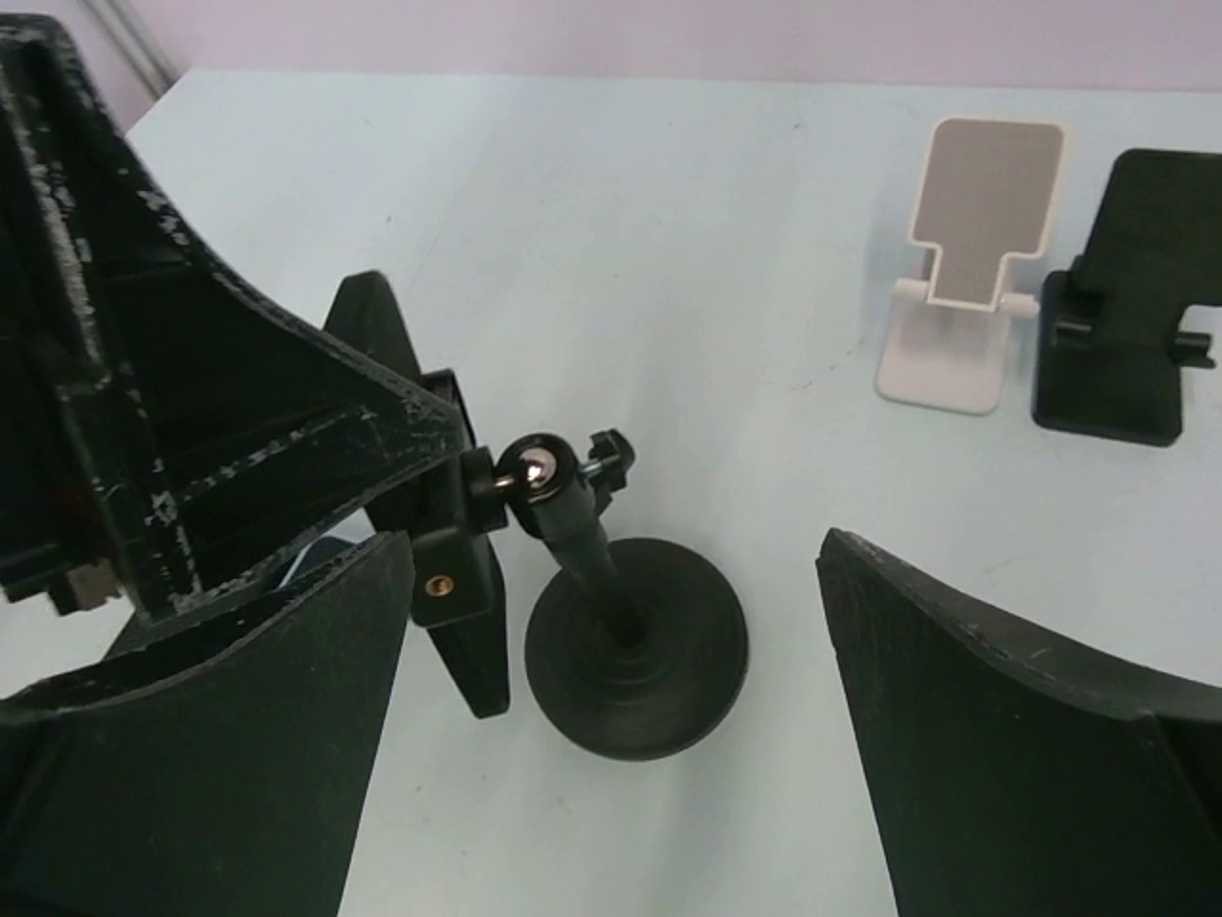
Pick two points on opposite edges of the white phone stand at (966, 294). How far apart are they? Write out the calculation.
Actual size ≈ 14.8 cm
Opposite edges: (944, 408), (1001, 121)
Apparent size = sqrt((1001 - 944)^2 + (408 - 121)^2) = 293 px
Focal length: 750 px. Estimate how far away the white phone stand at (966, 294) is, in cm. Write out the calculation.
Distance from the camera = focal length * actual size / apparent size = 750 * 14.8 / 293 = 37.9 cm
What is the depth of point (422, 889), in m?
0.34
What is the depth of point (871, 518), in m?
0.40
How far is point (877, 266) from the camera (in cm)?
48.6
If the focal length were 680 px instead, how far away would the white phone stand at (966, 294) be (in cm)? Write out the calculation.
Distance from the camera = focal length * actual size / apparent size = 680 * 14.8 / 293 = 34.3 cm
